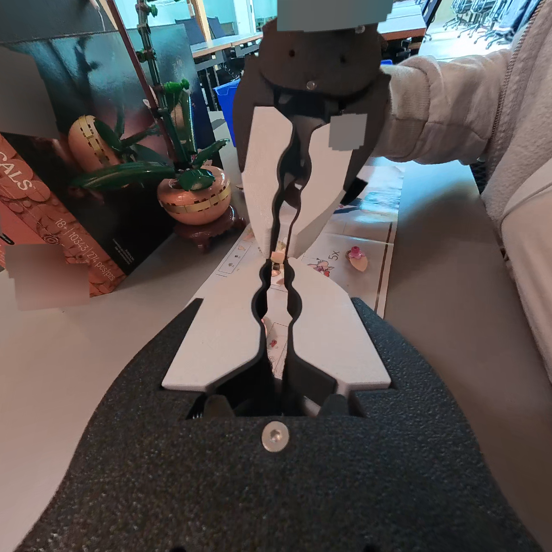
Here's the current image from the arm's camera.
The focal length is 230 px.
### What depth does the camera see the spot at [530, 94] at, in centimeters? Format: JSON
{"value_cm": 20.8}

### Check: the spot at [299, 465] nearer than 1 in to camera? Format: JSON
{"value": false}

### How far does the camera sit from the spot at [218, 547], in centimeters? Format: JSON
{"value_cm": 3.7}

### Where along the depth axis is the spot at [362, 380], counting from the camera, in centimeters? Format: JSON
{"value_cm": 6.4}

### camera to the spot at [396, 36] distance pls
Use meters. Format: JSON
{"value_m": 1.274}

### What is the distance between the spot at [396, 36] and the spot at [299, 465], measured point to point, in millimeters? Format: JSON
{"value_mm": 1942}

